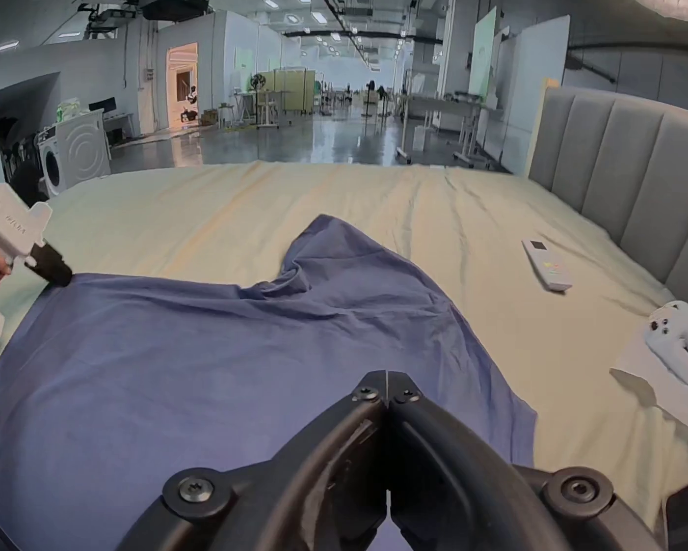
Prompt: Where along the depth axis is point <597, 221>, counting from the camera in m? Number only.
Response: 0.47

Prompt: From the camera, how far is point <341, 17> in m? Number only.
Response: 4.94

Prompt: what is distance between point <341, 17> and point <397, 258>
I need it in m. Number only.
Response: 7.79

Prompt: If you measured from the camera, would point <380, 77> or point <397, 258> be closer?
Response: point <397, 258>

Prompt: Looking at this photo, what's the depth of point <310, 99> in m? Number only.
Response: 5.66

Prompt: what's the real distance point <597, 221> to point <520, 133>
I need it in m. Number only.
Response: 2.58

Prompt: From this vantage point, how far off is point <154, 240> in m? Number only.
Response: 0.44

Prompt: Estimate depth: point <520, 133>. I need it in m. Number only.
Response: 2.26

